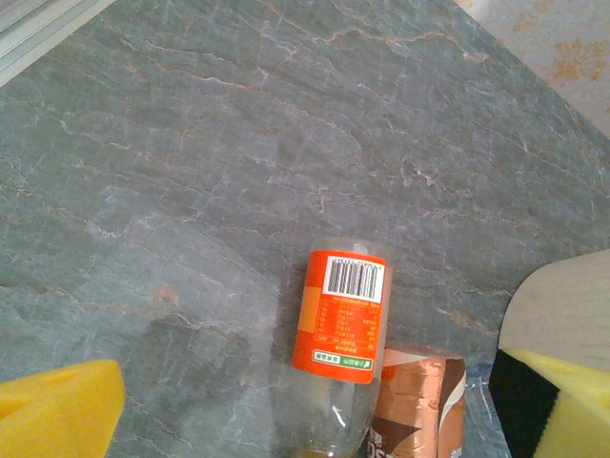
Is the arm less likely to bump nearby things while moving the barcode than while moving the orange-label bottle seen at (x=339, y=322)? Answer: yes
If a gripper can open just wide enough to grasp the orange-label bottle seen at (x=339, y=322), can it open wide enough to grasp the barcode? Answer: yes
